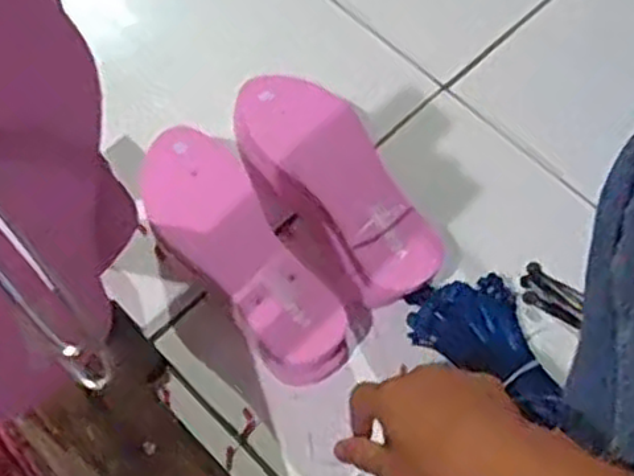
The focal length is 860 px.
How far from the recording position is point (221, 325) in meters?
0.75

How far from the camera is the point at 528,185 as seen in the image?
33.43 inches

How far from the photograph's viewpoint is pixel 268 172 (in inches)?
30.99

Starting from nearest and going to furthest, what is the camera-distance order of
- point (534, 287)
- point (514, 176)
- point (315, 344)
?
point (315, 344) → point (534, 287) → point (514, 176)

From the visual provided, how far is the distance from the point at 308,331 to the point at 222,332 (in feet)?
0.28

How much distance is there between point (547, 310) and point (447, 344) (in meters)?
0.10

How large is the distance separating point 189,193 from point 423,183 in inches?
10.20

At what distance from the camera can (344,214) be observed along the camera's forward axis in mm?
732

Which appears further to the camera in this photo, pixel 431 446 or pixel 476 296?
pixel 476 296

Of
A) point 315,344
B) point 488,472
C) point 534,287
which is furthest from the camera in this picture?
point 534,287

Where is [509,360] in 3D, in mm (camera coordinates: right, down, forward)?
(161, 102, 726)

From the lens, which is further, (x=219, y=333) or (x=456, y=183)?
(x=456, y=183)

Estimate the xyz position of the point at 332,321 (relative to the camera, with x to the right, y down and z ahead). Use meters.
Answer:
(0.013, 0.070, 0.717)

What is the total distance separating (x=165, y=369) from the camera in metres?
0.73

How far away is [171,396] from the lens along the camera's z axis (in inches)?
28.17

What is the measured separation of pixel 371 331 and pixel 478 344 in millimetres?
93

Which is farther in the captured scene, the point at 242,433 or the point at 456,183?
the point at 456,183

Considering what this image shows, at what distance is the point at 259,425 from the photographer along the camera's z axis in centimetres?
72.2

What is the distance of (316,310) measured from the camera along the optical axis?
0.71 meters

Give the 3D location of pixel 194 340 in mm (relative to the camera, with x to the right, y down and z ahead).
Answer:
(-106, 89, 742)

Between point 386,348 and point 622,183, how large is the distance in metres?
0.29

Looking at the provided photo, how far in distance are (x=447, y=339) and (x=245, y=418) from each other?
0.607 ft

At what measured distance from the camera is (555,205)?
836mm
